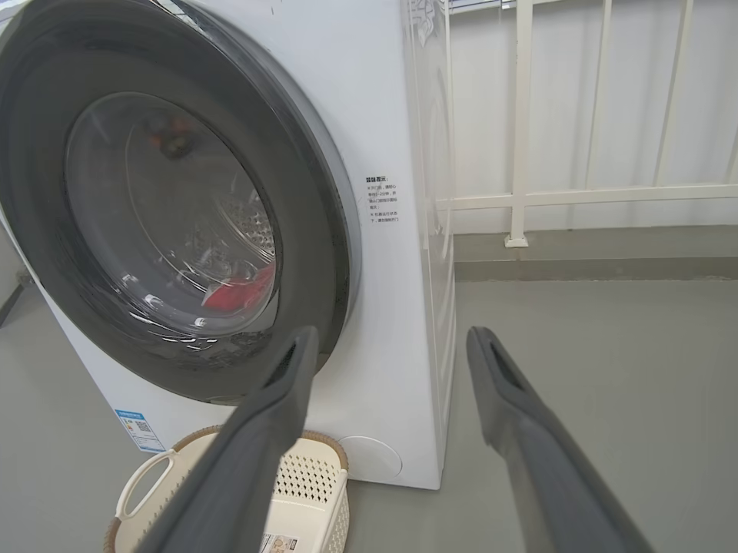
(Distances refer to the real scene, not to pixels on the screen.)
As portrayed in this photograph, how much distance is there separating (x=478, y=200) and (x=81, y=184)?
1.129 metres

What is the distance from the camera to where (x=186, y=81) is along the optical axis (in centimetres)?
36.3

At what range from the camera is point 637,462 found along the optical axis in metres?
0.593

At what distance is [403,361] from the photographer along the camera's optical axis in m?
0.478

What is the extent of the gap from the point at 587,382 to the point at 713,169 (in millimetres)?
914

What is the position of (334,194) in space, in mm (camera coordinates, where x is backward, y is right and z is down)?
(-363, -33, -76)

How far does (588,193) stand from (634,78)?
1.155 feet

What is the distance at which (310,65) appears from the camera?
0.361 meters

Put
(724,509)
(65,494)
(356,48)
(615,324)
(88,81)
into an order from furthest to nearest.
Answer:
(615,324)
(65,494)
(724,509)
(88,81)
(356,48)

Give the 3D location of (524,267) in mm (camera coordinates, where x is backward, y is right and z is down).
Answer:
(-1230, 511, -28)

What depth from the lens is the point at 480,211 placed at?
4.647ft

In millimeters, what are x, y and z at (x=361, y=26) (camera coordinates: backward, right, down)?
(-337, -7, -214)

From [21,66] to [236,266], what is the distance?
0.320 m

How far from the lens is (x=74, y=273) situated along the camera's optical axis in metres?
0.535

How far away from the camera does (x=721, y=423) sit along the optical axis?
0.633 m

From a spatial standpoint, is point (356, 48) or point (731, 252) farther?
point (731, 252)

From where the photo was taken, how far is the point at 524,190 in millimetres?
1262

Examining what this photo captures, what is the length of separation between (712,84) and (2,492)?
6.798ft

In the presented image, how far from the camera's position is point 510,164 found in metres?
1.306

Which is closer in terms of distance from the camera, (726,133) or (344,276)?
(344,276)

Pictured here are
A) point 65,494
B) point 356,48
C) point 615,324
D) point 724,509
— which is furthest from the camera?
point 615,324

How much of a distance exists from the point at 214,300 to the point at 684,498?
0.794 m

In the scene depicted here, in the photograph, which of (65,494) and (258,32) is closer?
(258,32)
